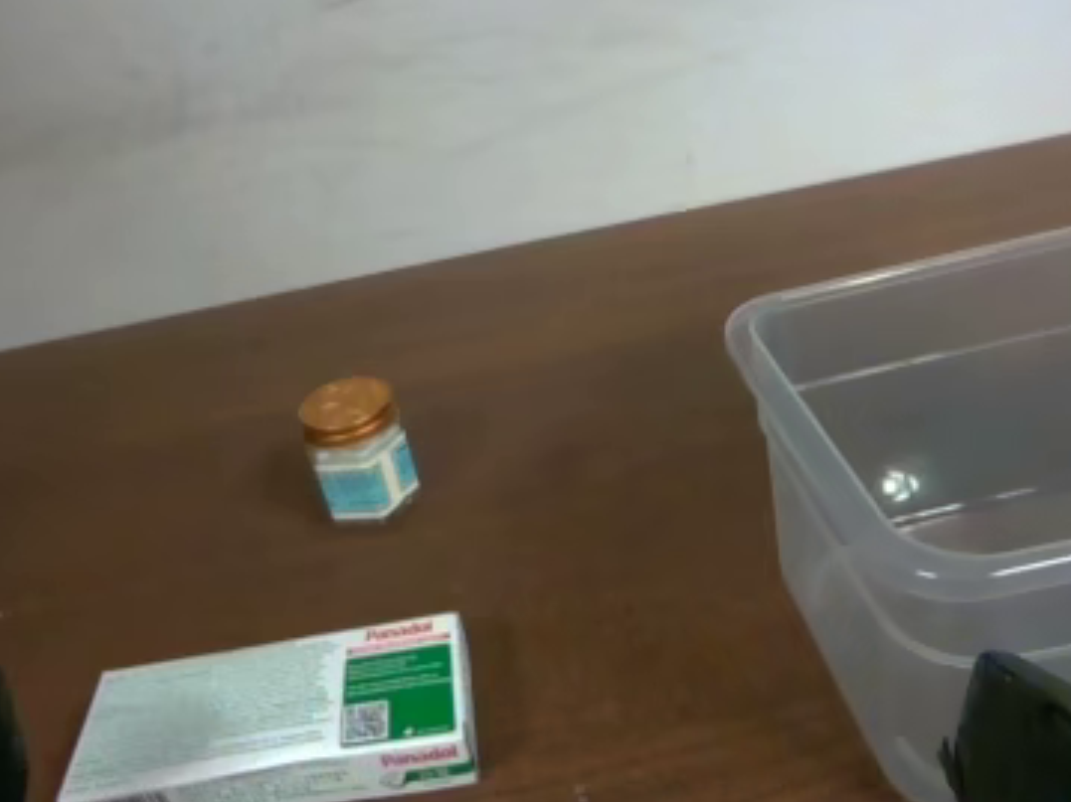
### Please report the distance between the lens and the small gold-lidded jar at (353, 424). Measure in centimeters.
38.9

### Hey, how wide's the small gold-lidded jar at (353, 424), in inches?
1.5

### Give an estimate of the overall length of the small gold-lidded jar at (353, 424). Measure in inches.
2.3

